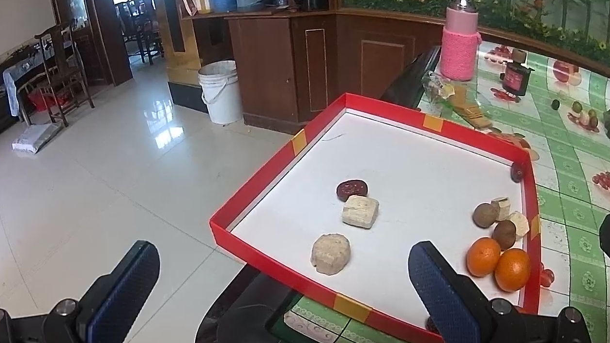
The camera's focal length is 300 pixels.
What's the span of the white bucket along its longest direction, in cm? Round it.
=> approx. 44 centimetres
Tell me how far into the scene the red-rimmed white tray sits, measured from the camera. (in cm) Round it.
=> approx. 30 centimetres
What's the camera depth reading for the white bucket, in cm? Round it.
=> approx. 183 centimetres
